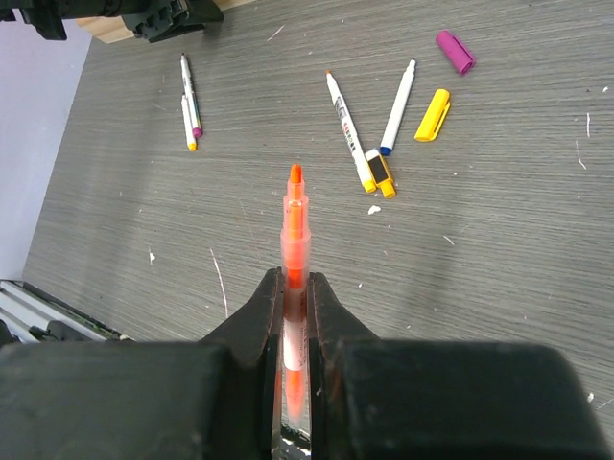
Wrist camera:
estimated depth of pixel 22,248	66.2 cm
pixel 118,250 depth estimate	48.8 cm
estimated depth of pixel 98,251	51.4 cm
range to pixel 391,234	30.0 cm
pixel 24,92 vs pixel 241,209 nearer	pixel 241,209
